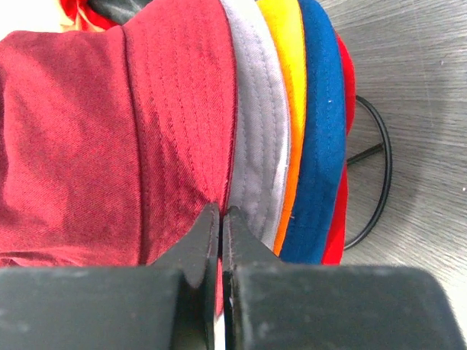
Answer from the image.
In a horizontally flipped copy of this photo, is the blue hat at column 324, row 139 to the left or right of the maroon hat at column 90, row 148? left
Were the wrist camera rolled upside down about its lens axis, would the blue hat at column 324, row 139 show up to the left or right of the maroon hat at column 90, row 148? left
